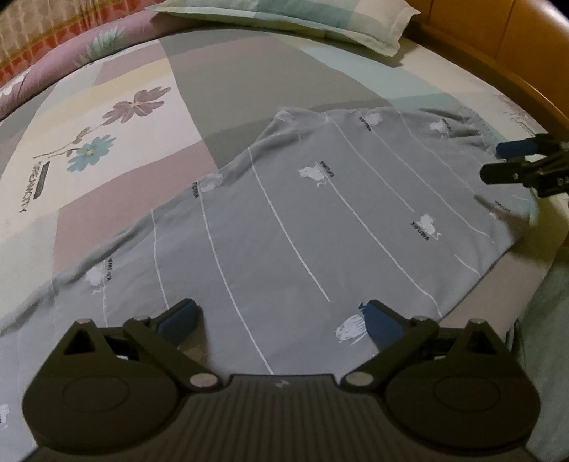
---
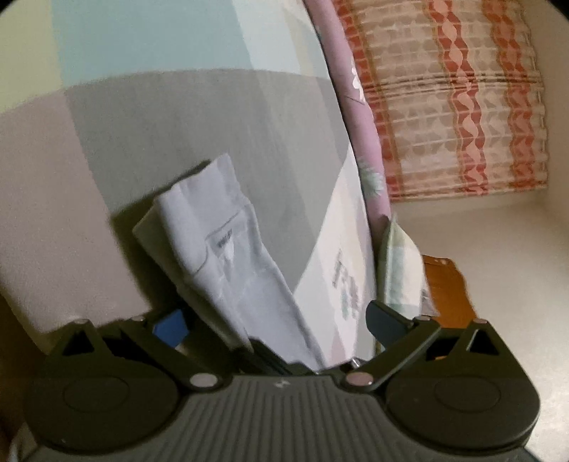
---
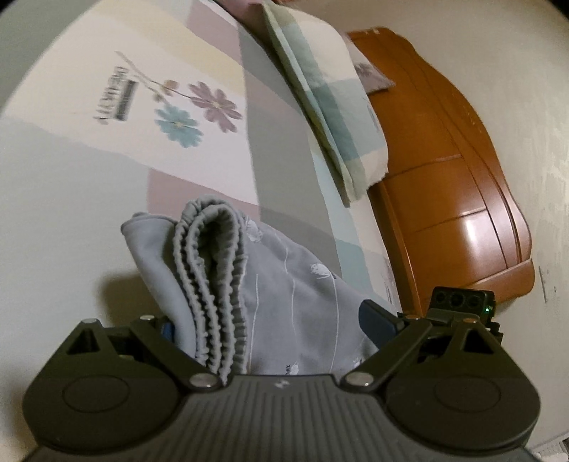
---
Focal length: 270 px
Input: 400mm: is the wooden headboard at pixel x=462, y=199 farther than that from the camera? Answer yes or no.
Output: yes
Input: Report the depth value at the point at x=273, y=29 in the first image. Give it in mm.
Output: ~505mm
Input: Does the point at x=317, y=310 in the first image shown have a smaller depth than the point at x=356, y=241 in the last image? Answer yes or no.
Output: yes
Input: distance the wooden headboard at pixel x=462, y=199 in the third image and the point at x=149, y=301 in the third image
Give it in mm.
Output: ~1104mm
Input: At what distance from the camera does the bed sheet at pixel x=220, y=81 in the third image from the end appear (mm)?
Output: ~326mm
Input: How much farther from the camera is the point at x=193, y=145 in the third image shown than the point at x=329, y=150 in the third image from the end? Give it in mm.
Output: 81mm
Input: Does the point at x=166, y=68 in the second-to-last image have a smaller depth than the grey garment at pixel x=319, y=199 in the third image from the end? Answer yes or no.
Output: yes
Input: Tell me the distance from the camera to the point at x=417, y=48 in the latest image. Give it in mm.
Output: ~1210mm
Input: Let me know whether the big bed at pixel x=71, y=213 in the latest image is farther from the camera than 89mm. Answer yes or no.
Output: yes
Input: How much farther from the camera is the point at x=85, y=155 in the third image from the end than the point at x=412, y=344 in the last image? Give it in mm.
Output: 174mm
